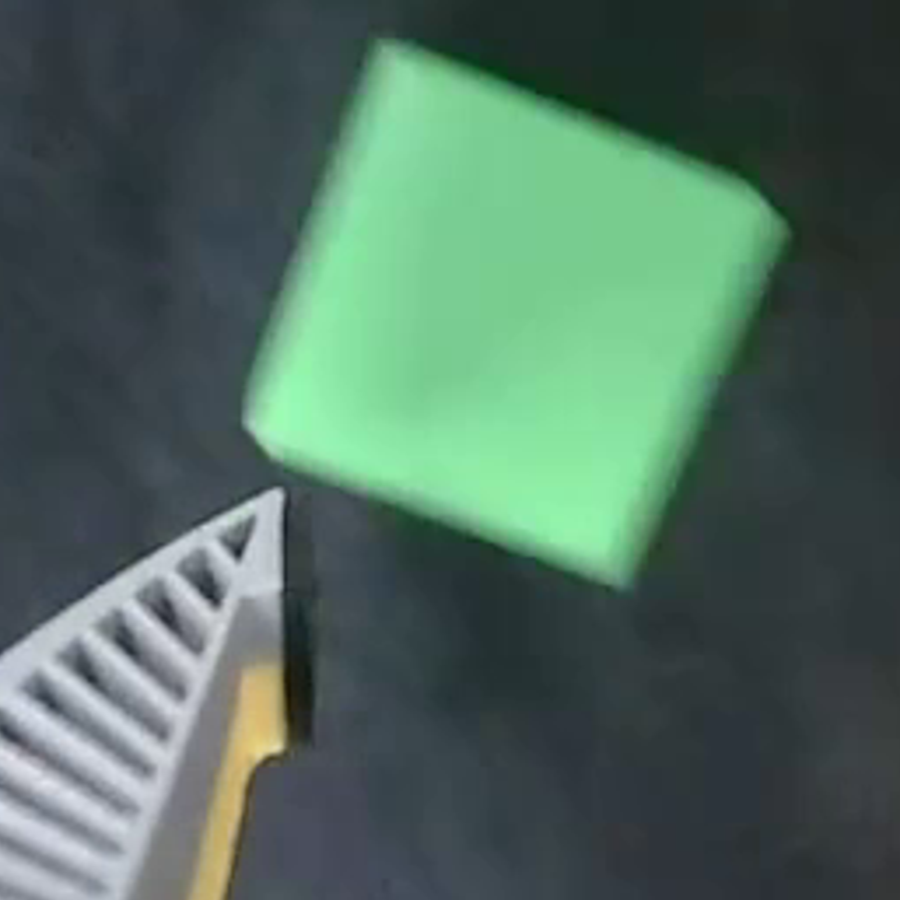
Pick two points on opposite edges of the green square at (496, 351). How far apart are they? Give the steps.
Physical size ~ 3.9 cm
Endpoints: (432, 517), (587, 118)
Size in pixels = sqrt((587 - 432)**2 + (517 - 118)**2) = 428 px
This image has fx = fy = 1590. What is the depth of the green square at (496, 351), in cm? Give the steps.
Distance = focal length * physical size / size in pixels = 1590 * 3.9 / 428 = 14.5 cm
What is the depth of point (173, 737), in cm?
10.3
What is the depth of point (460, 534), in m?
0.16
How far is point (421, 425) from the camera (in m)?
0.14
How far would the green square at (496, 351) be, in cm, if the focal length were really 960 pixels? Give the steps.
Distance = focal length * physical size / size in pixels = 960 * 3.9 / 428 = 8.7 cm
